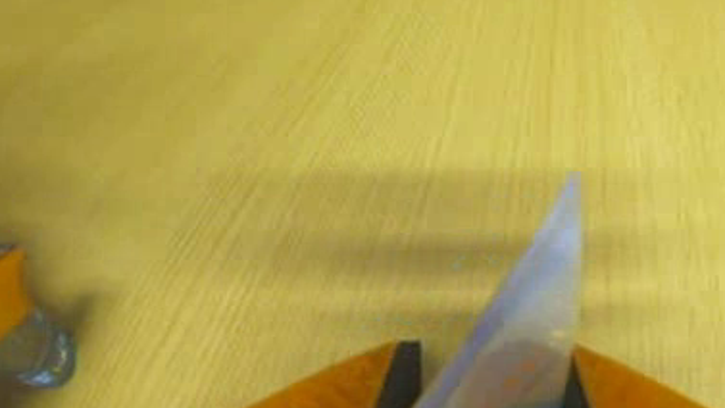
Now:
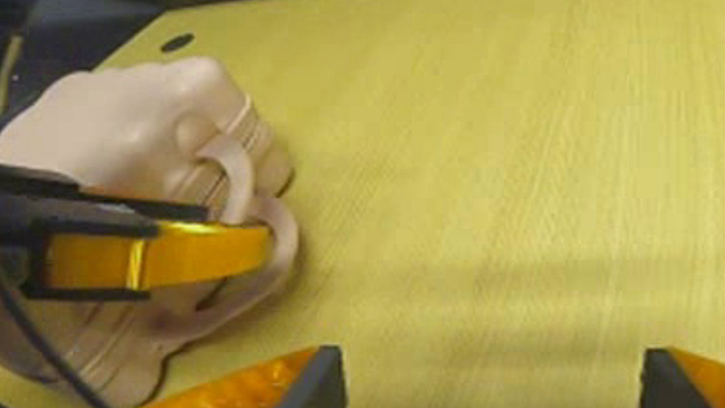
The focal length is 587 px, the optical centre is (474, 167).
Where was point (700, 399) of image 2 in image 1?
on the gripper
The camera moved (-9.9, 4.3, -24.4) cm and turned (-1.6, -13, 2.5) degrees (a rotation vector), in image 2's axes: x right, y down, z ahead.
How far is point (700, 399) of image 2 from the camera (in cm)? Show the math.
Match in image 1: it moves with the camera, so can't triangulate
Depth ≈ 11.4 cm
